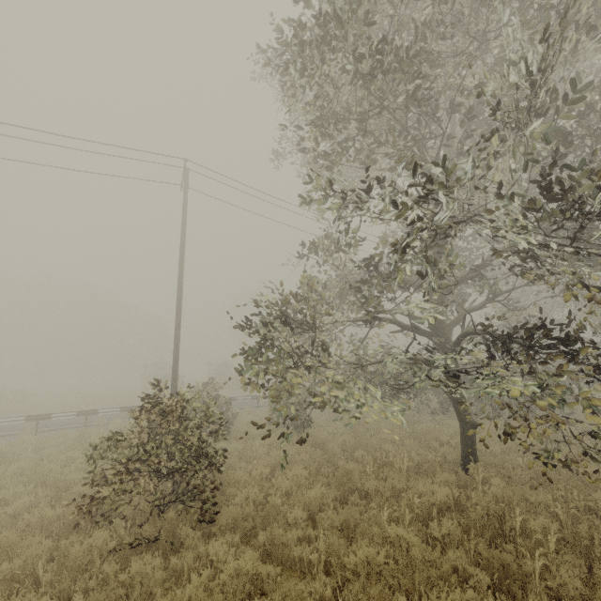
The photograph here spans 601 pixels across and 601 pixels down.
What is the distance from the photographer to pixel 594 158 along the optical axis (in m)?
6.20

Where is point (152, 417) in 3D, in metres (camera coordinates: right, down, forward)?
(-2.86, 2.26, 5.82)

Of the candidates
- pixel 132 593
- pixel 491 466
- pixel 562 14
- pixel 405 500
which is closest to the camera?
pixel 132 593

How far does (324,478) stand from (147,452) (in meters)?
4.85

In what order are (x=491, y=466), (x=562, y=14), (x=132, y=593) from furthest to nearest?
(x=491, y=466) → (x=562, y=14) → (x=132, y=593)

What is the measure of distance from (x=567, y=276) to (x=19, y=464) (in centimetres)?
1727

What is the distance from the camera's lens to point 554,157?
459 centimetres

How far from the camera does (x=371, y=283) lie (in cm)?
721

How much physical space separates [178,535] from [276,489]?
8.41 feet

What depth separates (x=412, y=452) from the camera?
9062 mm

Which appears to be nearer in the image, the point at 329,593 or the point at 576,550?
the point at 329,593

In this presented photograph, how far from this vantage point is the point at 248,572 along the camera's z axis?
184 inches

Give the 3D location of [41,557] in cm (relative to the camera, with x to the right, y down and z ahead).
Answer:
(-440, 436, 511)

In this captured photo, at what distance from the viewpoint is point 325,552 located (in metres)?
4.87

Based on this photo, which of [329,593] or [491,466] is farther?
[491,466]

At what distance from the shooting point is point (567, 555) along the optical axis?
474 centimetres

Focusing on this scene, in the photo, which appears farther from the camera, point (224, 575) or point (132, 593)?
point (132, 593)

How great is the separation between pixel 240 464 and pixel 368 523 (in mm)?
4821

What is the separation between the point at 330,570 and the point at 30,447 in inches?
491

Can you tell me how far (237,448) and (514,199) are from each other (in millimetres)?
10751

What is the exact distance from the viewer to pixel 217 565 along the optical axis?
4.84m

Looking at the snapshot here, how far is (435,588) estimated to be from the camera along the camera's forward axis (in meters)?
4.02
